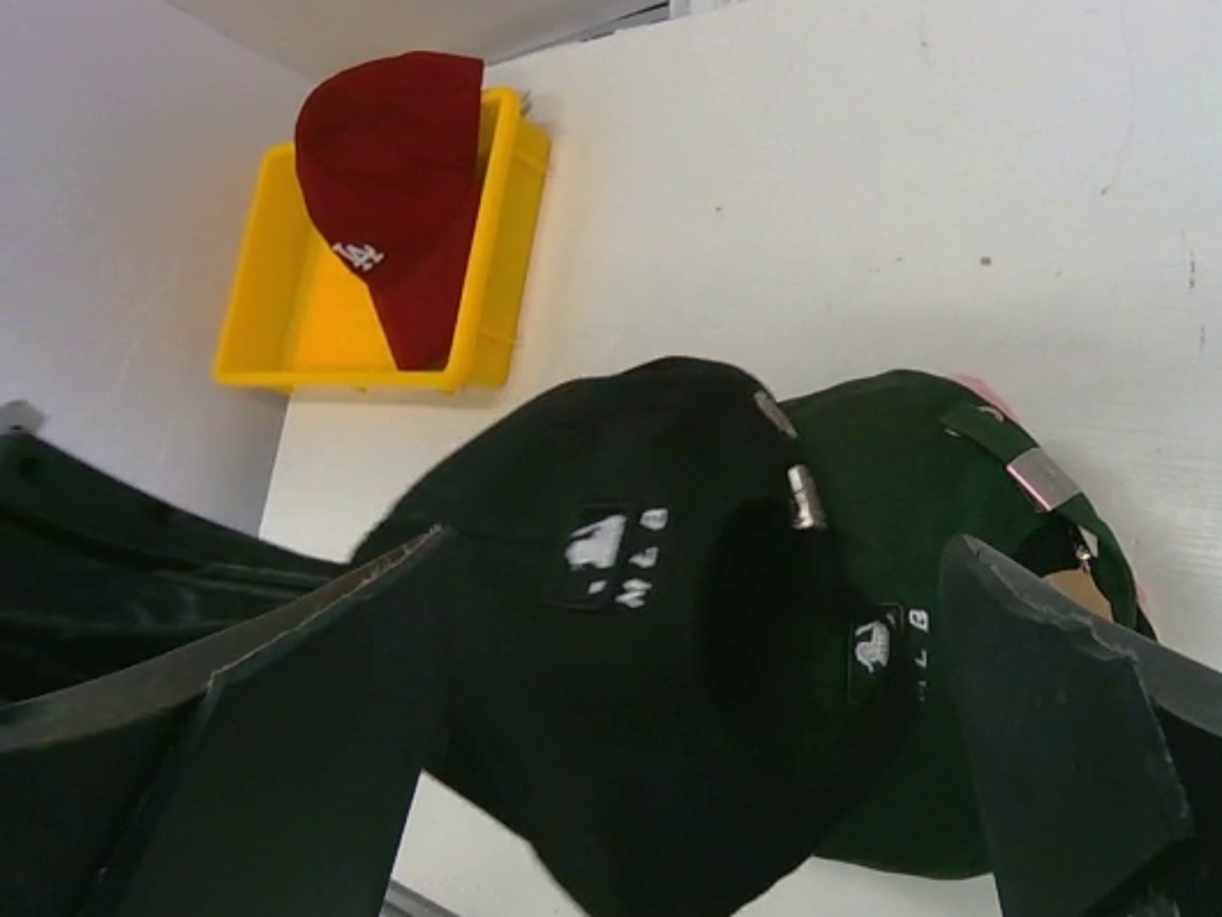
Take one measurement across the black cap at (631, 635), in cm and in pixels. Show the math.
Physical size ≈ 14.6 cm
Endpoints: (513, 414), (766, 887)
Apparent size = sqrt((766 - 513)^2 + (887 - 414)^2) = 536 px
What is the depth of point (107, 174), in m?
0.811
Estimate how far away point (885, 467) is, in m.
0.290
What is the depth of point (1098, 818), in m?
0.085
